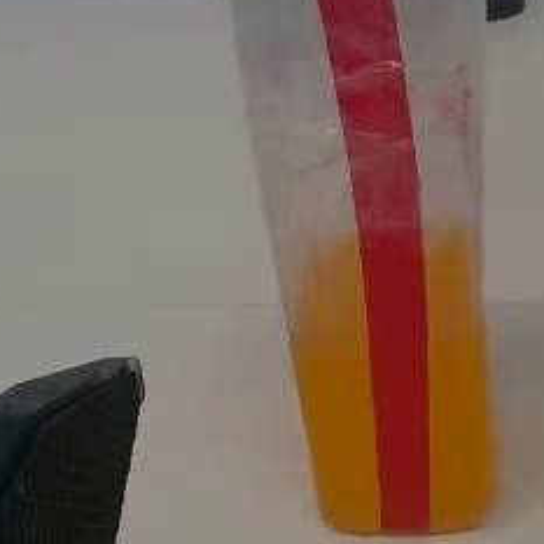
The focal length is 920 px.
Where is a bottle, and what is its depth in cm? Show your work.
Location: (363, 141)
Edges: (252, 141), (481, 135)
Apparent size = √((481 − 252)² + (141 − 135)²) = 229 px
Physical size ≈ 4.1 cm
Depth = focal length × physical size / apparent size = 920 × 4.1 / 229 = 16.5 cm
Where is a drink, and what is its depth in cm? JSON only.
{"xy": [393, 374], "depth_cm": 18.5}
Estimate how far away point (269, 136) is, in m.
0.164
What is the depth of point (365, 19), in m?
0.149
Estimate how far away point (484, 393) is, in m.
0.197
